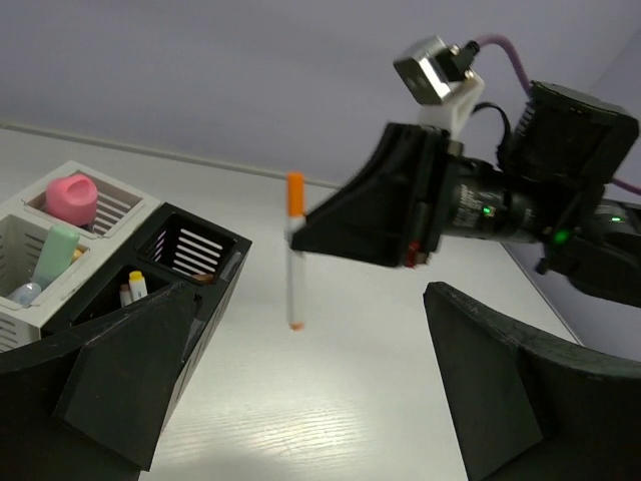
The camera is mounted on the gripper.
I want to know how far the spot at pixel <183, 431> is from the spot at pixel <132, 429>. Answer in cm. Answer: ~33.3 centimetres
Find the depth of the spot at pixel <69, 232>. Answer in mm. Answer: ~318 millimetres
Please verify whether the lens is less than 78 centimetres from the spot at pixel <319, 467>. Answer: yes
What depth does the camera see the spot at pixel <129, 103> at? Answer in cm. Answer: ~66.4 centimetres
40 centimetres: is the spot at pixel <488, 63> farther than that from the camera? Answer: yes
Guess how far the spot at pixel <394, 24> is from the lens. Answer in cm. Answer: ~68.5 centimetres
